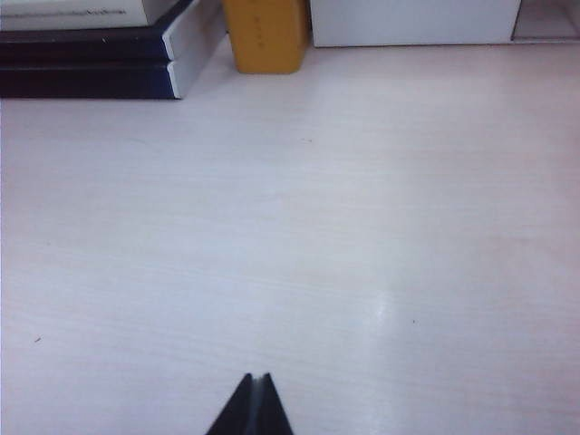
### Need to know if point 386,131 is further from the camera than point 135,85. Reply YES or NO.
NO.

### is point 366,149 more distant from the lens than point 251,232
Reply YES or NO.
YES.

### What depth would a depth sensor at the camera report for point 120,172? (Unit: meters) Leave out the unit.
0.295

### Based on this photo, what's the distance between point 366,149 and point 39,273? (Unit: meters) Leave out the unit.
0.216

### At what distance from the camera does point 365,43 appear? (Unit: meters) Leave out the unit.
0.381

